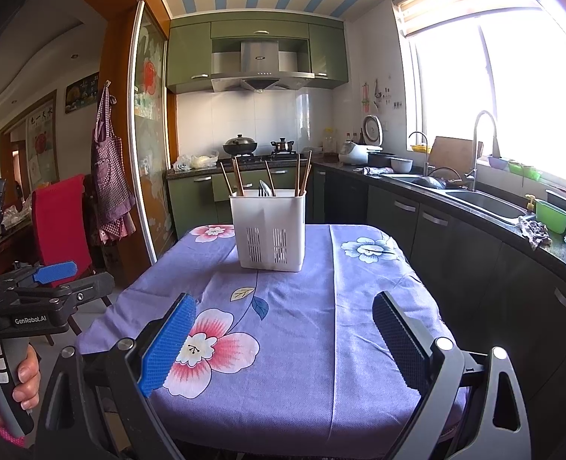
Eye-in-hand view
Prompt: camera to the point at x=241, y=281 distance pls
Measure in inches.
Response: About 17.4 inches.

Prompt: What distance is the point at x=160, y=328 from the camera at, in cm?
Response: Depth: 8.2 centimeters.

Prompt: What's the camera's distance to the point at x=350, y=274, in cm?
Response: Approximately 44.6 centimeters.

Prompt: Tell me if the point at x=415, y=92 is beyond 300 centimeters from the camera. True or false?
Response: False

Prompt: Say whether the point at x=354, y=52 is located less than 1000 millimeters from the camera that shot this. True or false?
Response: False

